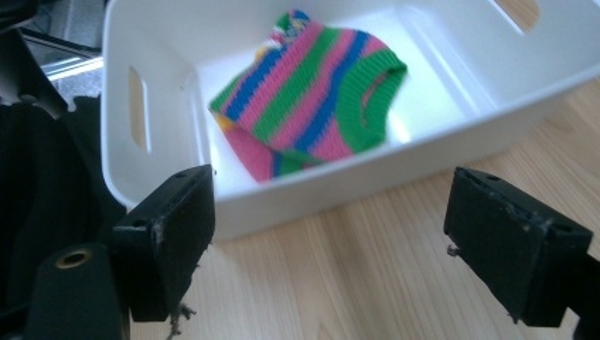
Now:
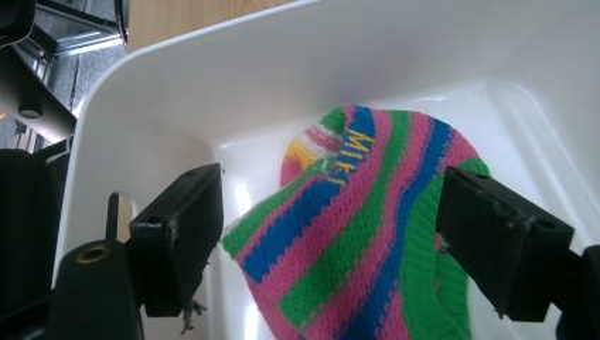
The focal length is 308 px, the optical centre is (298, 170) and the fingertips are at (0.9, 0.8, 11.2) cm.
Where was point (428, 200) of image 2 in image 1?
[354, 72]
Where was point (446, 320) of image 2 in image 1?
[369, 134]
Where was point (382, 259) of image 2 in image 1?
[321, 98]
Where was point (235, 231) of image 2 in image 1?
[219, 96]
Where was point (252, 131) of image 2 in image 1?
[226, 55]
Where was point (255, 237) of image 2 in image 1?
[233, 93]
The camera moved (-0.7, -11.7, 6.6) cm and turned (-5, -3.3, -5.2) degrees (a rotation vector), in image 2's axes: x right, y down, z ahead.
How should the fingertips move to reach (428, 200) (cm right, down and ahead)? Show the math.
Same point in image 1: (354, 72)
Lens distortion: small
Without the rotation = (354, 72) rotated by (5, 3.3, 5.2) degrees = (385, 47)
Disparity in y = 47 - 200 = -153 px
Pixels from centre = 47 - 170 = -123 px
Depth = (focal length * move down - pixels from centre * move ahead) / disparity = (308 * (-11.7) - (-123) * 6.6) / (-153) = (-3603.6 - (-811.8)) / (-153) = -2791.8 / (-153) = 18.2 cm
Right of the camera = (x - centre x) * depth / focal length = (428 - 298) * 18.2 / 308 = 7.7 cm
Down from the camera = (y - centre y) * depth / focal length = (200 - 170) * 18.2 / 308 = 1.8 cm
From the fingertips = (right, down, depth) - fingertips = (7.7, 1.8, 18.2) - (0.9, 0.8, 11.2) = (6.8, 1.0, 7.0) cm
Between the fingers? no
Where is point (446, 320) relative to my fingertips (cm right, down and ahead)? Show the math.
Same point in image 1: (369, 134)
Lens distortion: small
Without the rotation = (369, 134) rotated by (5, 3.3, 5.2) degrees = (393, 113)
Disparity in y = 113 - 320 = -207 px
Pixels from centre = 113 - 170 = -57 px
Depth = (focal length * move down - pixels from centre * move ahead) / disparity = (308 * (-11.7) - (-57) * 6.6) / (-207) = (-3603.6 - (-376.2)) / (-207) = -3227.4 / (-207) = 15.6 cm
Right of the camera = (x - centre x) * depth / focal length = (446 - 298) * 15.6 / 308 = 7.5 cm
Down from the camera = (y - centre y) * depth / focal length = (320 - 170) * 15.6 / 308 = 7.6 cm
From the fingertips = (right, down, depth) - fingertips = (7.5, 7.6, 15.6) - (0.9, 0.8, 11.2) = (6.6, 6.8, 4.4) cm
Between the fingers? no
